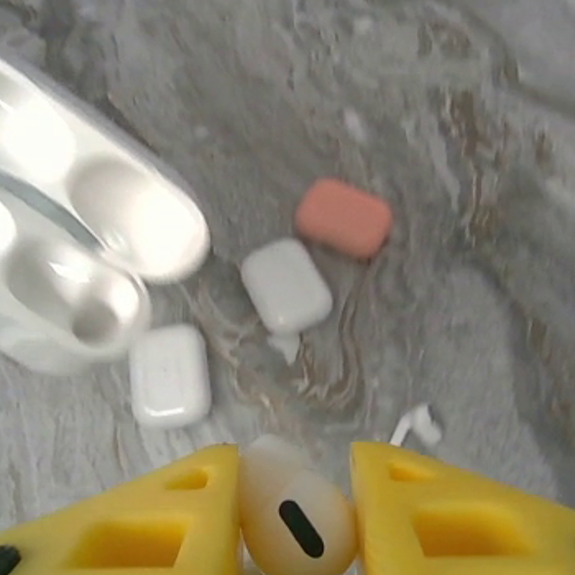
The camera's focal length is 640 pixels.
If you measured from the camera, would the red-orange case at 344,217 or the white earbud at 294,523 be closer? The nearer one is the white earbud.
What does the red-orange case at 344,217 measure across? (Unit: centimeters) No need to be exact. Close to 6 cm.
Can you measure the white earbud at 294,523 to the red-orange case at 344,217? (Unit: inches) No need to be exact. About 13 in, straight-line.
